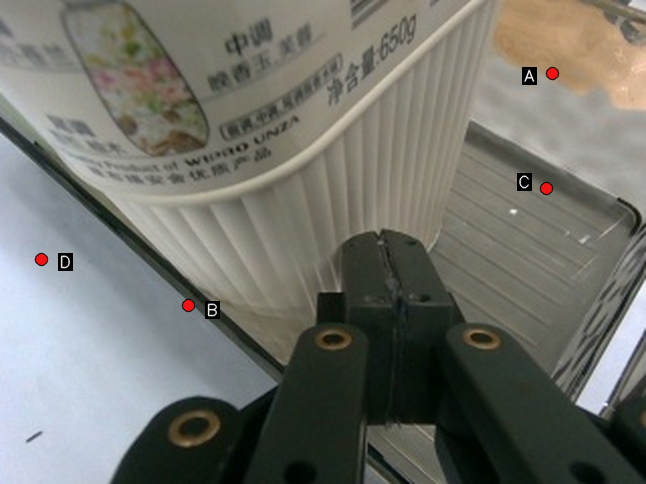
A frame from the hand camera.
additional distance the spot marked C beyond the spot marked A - 0.027 metres
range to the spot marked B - 0.183 metres
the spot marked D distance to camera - 0.200 metres
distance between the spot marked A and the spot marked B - 0.171 metres
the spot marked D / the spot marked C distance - 0.227 metres
